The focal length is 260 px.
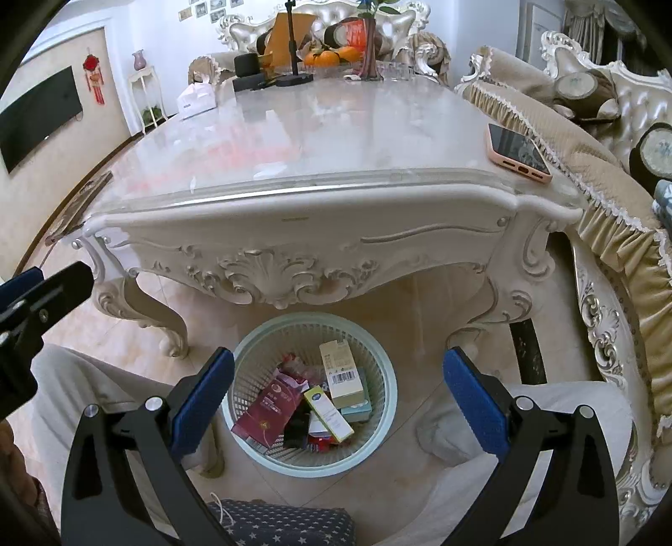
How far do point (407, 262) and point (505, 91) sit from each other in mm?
1213

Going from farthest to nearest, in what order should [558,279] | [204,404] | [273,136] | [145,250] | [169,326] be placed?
[558,279], [169,326], [145,250], [273,136], [204,404]

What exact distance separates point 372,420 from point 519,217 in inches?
13.77

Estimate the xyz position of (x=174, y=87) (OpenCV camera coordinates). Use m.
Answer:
(-2.148, -2.450, 2.127)

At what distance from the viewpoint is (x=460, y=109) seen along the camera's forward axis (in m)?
0.357

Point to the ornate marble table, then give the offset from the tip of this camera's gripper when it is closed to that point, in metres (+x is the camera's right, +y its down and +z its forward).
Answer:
(318,139), offset (-0.023, -0.182, 0.115)

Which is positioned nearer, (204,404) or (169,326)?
(204,404)

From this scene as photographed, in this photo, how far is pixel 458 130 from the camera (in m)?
0.271

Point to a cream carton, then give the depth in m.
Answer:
[342, 373], 0.359 m

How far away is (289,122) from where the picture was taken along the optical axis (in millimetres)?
297

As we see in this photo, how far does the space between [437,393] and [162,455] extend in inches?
22.78

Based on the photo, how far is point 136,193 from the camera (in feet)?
0.699

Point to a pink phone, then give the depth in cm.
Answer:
(518,151), 21.2 cm

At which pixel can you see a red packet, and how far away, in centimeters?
(269, 410), 32.0 centimeters

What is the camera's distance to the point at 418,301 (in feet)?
2.181

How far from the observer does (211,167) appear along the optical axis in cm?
22.3

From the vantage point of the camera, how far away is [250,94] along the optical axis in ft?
1.651

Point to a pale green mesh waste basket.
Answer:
[388,403]

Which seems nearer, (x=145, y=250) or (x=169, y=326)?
(x=145, y=250)

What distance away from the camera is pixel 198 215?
197 millimetres

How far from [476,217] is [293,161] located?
19.2 cm

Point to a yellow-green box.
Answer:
(330, 413)

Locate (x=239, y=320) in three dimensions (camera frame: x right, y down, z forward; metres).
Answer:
(-0.271, 0.117, 0.652)
